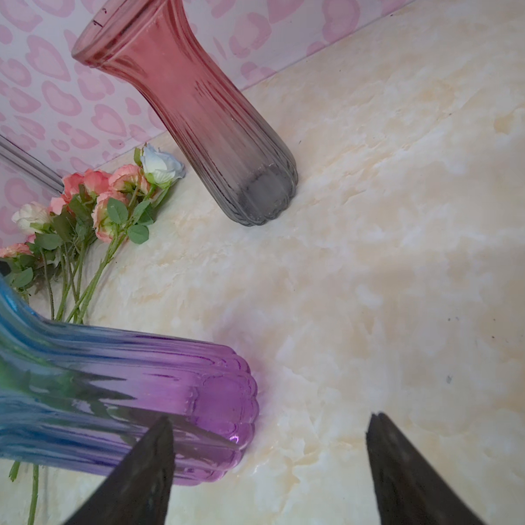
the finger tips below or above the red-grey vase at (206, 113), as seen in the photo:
Below
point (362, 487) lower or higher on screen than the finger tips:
Lower
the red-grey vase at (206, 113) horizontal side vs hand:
Left
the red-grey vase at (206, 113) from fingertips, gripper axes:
2.0 inches left, 3.2 inches up, 8.7 inches forward
